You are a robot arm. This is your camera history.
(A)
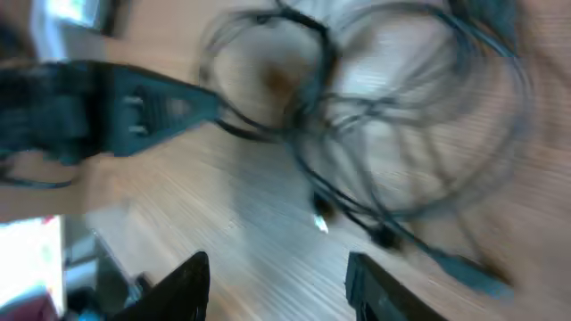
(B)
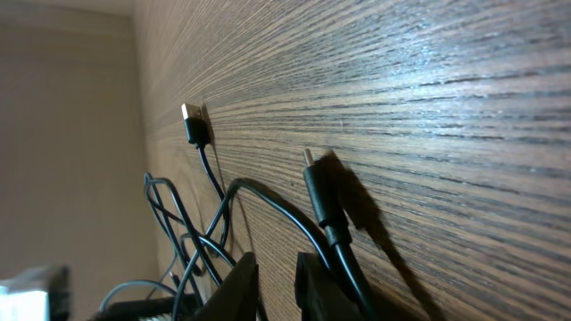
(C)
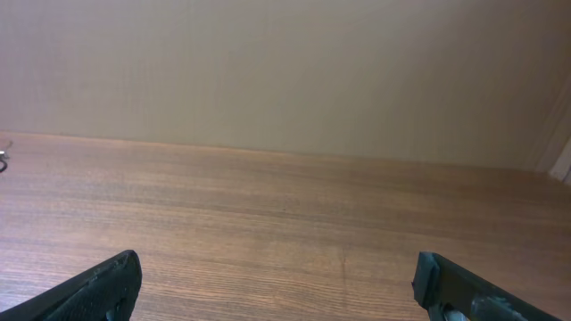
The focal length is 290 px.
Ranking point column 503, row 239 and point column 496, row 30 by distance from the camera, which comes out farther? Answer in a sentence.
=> Point column 496, row 30 sits farther back.
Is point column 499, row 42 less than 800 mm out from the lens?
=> yes
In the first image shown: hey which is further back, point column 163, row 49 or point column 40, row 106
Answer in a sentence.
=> The farther one is point column 163, row 49.
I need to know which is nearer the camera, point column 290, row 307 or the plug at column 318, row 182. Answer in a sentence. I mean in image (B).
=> It looks like the plug at column 318, row 182 is nearer.
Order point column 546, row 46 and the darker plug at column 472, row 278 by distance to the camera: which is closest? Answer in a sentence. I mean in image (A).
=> The closer one is point column 546, row 46.
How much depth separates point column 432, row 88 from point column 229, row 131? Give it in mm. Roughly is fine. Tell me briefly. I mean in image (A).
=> Something like 140 mm.
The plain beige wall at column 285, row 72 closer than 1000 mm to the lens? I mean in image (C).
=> yes
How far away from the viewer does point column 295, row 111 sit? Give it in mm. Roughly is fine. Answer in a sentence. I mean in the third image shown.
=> Its depth is about 597 mm.
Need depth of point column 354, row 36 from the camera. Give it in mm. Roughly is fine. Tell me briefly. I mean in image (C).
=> Close to 528 mm.
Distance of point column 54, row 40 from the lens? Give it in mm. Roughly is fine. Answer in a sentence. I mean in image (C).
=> The depth is 567 mm.
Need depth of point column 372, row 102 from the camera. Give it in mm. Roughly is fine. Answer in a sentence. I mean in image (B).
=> That's 67 mm.
